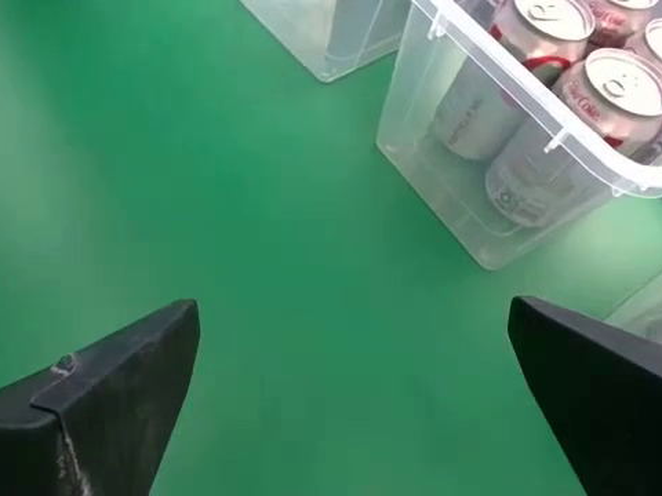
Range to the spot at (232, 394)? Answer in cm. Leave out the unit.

26.7

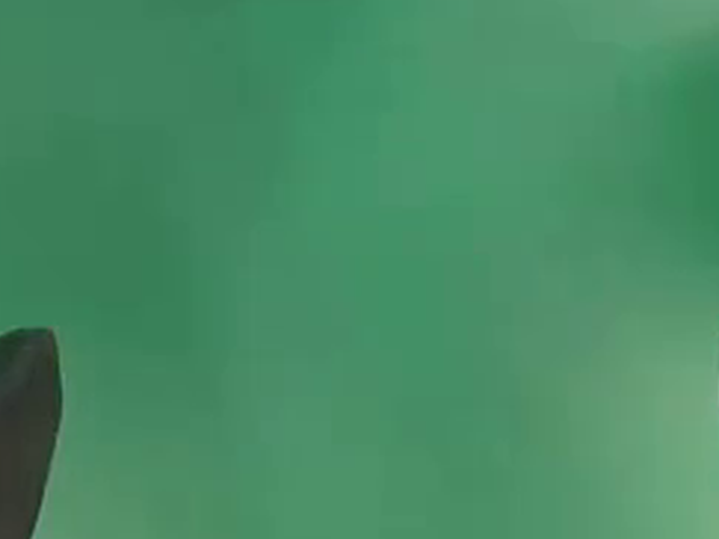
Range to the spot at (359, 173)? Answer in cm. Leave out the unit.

22.6

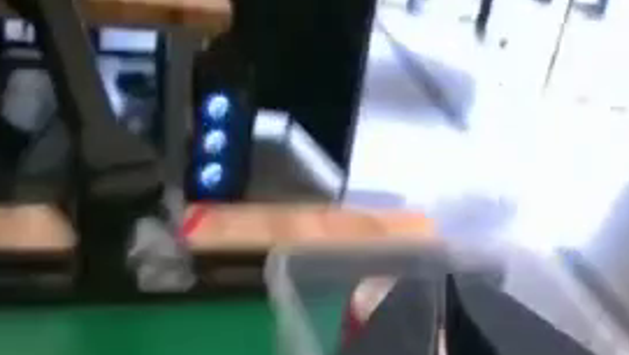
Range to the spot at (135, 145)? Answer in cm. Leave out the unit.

71.7

